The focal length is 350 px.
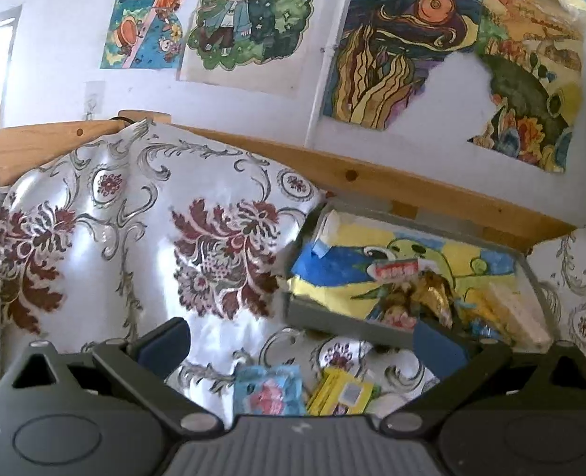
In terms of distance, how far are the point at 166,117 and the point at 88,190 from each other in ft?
1.087

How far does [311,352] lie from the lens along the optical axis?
357mm

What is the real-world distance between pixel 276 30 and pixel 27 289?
0.614 meters

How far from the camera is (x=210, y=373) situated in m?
0.304

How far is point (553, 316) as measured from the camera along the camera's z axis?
374 millimetres

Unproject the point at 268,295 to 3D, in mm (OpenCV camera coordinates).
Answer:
(-29, 67, 407)

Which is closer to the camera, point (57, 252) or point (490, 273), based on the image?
point (57, 252)

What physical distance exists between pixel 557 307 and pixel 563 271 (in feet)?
0.233

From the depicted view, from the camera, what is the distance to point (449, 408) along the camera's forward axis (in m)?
0.061

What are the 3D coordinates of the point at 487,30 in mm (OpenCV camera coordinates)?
(381, -410, 517)

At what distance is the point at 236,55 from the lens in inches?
24.85

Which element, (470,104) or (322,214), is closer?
(322,214)

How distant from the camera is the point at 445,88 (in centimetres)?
57.7

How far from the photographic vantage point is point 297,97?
0.636m

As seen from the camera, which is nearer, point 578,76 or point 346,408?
point 346,408

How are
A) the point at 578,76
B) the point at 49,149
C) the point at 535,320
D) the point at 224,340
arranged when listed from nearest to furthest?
1. the point at 224,340
2. the point at 535,320
3. the point at 49,149
4. the point at 578,76

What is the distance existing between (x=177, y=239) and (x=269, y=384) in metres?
0.185

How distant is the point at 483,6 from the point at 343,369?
0.699 metres

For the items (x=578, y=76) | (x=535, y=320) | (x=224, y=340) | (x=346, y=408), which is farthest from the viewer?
(x=578, y=76)

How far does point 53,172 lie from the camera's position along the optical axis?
0.357 metres

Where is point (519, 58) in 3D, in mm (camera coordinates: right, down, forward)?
(448, -358, 517)

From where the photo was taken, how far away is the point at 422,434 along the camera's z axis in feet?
0.177

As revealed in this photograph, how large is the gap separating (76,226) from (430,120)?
1.995ft
